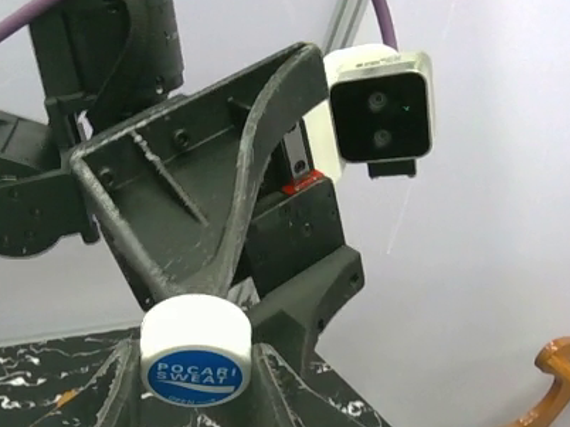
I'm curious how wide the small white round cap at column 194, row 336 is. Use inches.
approximately 1.1 inches
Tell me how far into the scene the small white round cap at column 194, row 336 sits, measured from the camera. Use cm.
approximately 13.3 centimetres
